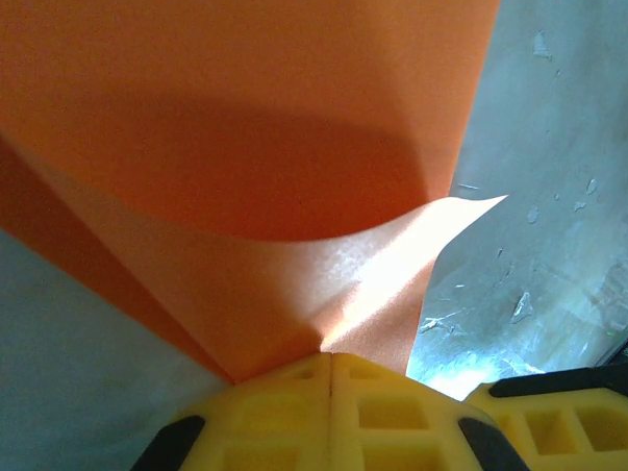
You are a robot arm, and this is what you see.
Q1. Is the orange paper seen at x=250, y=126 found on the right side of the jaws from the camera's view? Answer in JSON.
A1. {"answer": false}

